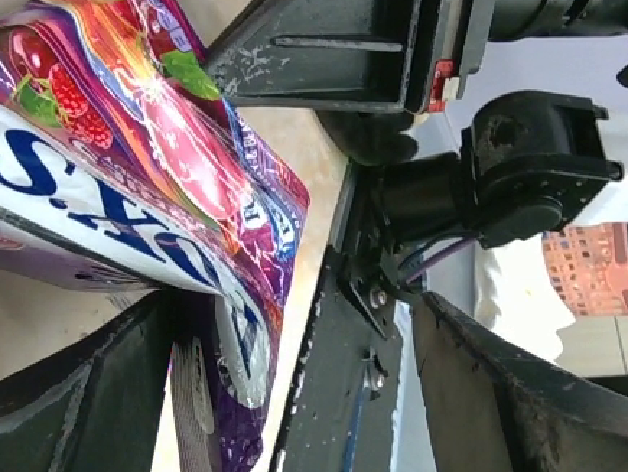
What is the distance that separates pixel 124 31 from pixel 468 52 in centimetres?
11.9

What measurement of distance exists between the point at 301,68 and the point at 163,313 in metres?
0.111

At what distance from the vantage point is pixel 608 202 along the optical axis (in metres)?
0.350

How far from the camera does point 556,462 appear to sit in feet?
0.225

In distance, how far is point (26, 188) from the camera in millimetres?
107

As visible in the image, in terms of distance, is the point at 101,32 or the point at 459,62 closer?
the point at 101,32

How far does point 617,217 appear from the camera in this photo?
36.4cm

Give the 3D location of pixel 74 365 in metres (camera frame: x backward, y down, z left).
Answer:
(-0.092, 0.022, 0.040)

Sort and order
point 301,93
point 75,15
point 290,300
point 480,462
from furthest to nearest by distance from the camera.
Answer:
point 290,300, point 301,93, point 75,15, point 480,462

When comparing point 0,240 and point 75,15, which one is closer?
point 0,240

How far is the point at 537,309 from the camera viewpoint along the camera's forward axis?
30.44 inches

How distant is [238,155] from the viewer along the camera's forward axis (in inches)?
7.38

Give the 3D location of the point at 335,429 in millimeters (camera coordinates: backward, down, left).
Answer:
(-313, 107, -12)

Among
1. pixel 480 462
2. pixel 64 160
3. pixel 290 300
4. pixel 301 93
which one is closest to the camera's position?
pixel 480 462

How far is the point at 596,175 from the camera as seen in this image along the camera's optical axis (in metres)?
0.330

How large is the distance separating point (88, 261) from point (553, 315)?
2.704 ft

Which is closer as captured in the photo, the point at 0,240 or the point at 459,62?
the point at 0,240

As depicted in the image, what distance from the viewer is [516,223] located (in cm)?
35.2

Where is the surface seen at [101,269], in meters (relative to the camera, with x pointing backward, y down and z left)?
(-0.119, 0.007, 0.046)

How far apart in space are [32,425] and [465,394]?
0.072 m

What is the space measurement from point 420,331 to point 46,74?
112mm

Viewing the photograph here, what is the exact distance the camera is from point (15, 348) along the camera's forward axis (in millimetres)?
157

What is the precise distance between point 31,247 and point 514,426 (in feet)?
0.305
